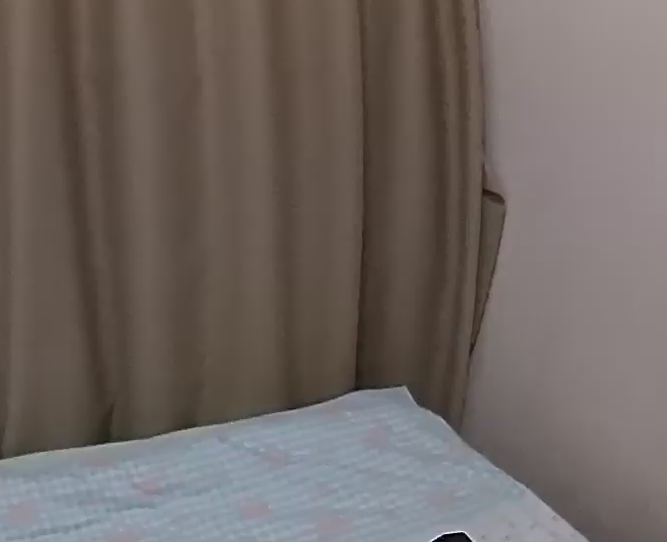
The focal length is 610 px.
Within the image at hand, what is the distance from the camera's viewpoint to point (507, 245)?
1.180 metres

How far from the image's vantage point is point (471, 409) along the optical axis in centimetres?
134.4

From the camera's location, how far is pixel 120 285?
101.5 cm

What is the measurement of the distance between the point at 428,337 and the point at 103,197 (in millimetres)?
759

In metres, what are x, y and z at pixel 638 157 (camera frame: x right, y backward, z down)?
(0.480, -0.850, -0.186)

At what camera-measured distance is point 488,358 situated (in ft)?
4.211

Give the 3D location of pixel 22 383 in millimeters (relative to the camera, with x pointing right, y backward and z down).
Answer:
(-527, -930, 187)

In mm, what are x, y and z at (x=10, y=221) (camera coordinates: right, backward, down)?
(-491, -850, -90)

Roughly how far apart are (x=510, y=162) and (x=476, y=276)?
25.6 cm

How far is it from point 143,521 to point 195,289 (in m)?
0.423

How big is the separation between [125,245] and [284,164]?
30.9cm

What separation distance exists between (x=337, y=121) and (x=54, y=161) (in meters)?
0.483

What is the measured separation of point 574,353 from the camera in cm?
104.0

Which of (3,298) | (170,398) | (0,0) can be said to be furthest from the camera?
(170,398)

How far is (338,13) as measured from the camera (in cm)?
97.5

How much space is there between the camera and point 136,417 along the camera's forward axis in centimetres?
109.2

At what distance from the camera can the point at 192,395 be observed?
114.0cm

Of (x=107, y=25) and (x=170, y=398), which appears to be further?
(x=170, y=398)

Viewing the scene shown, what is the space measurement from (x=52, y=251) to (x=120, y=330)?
215 mm

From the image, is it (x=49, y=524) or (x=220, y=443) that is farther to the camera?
(x=220, y=443)

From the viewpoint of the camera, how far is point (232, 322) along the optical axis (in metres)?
1.099

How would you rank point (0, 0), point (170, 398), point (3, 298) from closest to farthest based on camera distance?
1. point (0, 0)
2. point (3, 298)
3. point (170, 398)

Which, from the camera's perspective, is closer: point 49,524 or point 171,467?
point 49,524
